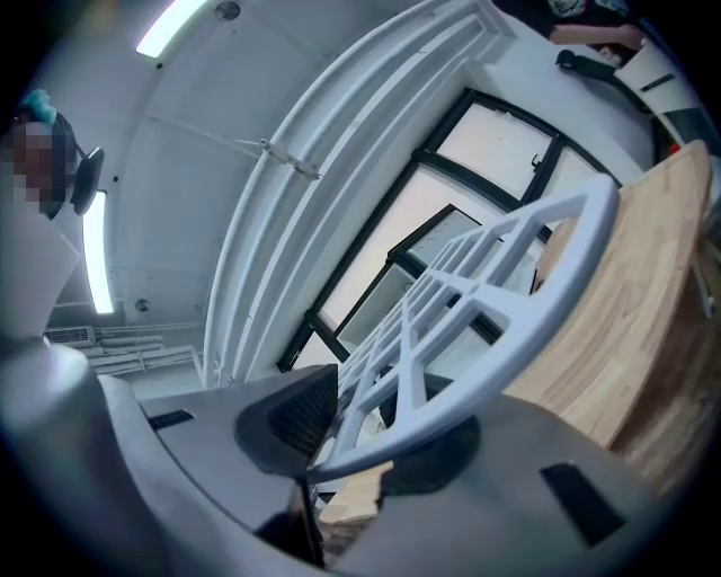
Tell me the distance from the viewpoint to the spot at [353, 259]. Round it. The scene depth at the spot at [353, 259] is 142 cm.
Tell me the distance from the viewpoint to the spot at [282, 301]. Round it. The scene depth at the spot at [282, 301] is 139 cm.
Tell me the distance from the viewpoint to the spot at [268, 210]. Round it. The scene depth at the spot at [268, 210] is 91 cm.
